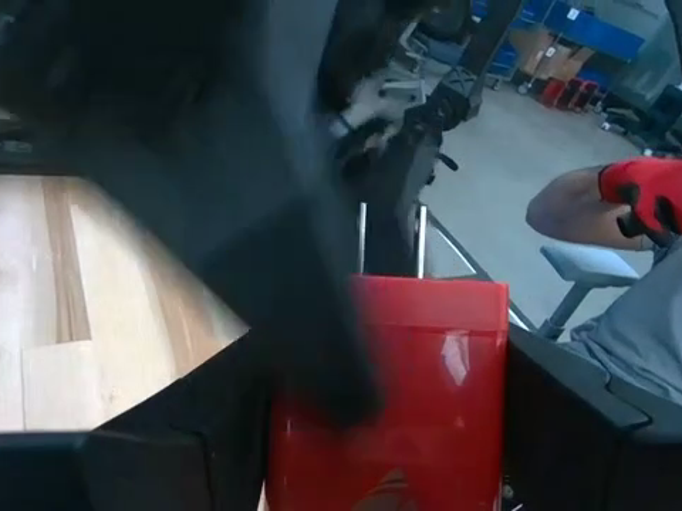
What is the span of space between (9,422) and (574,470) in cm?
32.9

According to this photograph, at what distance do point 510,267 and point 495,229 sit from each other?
0.36 meters

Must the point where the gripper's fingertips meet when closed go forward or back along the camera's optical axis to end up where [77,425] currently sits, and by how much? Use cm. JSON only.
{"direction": "forward", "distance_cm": 18.5}

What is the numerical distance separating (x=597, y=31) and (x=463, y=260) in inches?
163.80

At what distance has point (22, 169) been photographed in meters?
0.46

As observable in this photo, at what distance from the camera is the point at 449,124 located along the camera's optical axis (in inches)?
26.97

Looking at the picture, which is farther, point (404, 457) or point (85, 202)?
point (85, 202)

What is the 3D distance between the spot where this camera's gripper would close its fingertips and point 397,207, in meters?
0.06

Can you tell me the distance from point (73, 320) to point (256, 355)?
0.33m

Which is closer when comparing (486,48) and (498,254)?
(486,48)

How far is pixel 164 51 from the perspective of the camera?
0.241ft

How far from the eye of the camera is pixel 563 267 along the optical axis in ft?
3.08

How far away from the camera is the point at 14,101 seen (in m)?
0.07

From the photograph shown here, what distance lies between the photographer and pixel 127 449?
4.2cm

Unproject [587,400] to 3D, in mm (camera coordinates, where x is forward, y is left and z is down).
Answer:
(66, -36, 21)

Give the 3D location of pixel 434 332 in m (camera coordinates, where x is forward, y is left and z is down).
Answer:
(0.089, -0.018, 0.015)

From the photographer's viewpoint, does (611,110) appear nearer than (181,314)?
No

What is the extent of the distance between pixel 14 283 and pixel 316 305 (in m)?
0.38

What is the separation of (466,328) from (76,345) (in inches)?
13.19

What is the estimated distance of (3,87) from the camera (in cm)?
7.3

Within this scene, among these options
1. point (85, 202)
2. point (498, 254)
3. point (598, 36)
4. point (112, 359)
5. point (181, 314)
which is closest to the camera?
point (112, 359)

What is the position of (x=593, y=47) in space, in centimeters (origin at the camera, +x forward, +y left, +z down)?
(500.9, -276.6, -228.3)

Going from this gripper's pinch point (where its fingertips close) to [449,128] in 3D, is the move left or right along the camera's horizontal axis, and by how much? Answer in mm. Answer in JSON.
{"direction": "right", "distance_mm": 152}

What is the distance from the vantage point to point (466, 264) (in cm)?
232.2

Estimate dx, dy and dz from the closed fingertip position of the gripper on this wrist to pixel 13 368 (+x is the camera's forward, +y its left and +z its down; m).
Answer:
(0.199, 0.232, 0.056)

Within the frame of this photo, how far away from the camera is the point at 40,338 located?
13.08 inches

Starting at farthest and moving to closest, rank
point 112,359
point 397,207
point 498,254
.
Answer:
point 498,254 → point 112,359 → point 397,207
